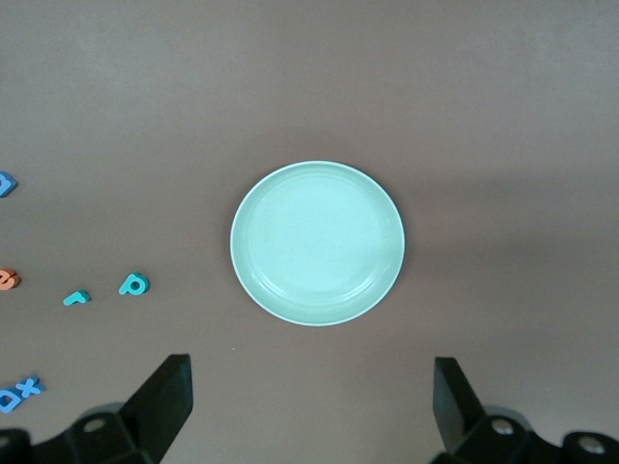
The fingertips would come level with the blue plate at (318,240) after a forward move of 0.33 m.
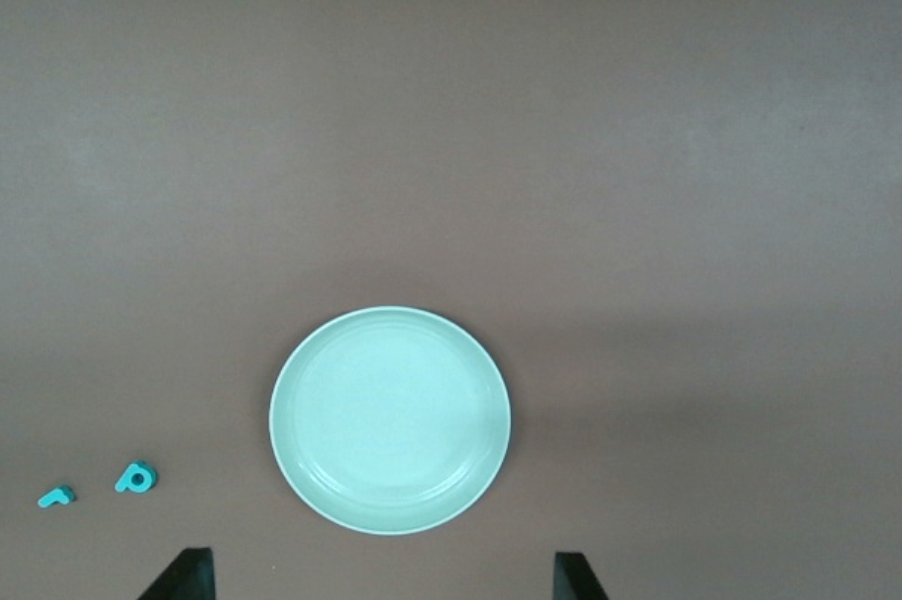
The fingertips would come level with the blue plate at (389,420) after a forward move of 0.34 m.
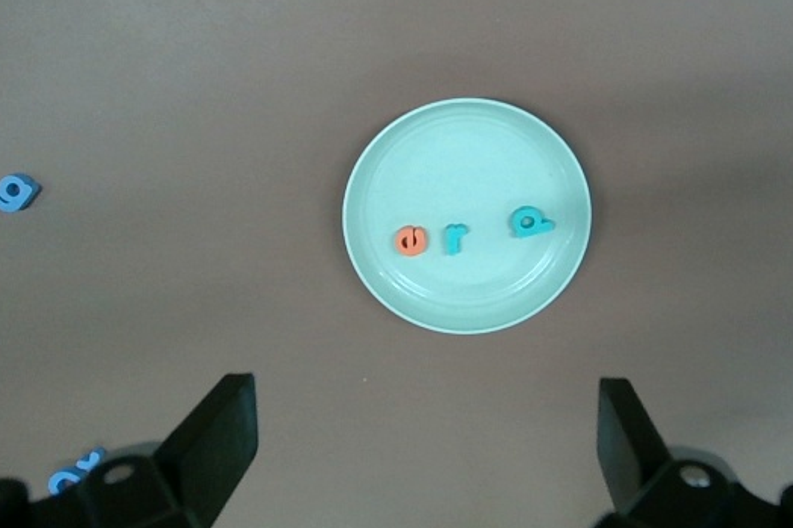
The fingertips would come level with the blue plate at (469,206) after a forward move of 0.33 m.
